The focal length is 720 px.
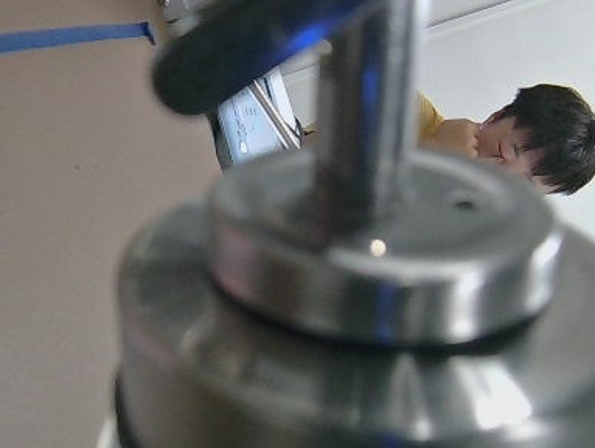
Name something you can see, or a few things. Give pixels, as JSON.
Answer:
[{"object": "cap", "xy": [370, 357]}]

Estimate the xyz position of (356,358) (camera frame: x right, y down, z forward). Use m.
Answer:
(0.016, 0.038, 0.201)

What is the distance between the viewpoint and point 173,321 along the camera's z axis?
21.2 centimetres

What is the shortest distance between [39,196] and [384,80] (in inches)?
9.22

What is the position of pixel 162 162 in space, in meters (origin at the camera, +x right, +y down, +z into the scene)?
(-0.097, -0.044, 0.514)

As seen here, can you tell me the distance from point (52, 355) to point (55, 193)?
0.090 meters

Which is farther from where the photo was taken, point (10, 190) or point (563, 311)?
point (10, 190)

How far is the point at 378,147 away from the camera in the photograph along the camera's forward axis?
21.1 centimetres

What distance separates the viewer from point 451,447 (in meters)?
0.186

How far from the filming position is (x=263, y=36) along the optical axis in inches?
6.70

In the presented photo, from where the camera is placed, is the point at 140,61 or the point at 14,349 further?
the point at 140,61

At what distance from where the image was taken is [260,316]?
21.1 cm

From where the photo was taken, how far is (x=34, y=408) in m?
0.325

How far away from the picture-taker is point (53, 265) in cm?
36.5

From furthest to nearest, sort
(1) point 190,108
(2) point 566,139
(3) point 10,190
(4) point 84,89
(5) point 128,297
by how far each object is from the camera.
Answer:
(2) point 566,139 → (4) point 84,89 → (3) point 10,190 → (5) point 128,297 → (1) point 190,108

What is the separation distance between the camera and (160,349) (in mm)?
204

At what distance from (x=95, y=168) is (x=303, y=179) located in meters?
0.224

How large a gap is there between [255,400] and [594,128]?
50.24 inches
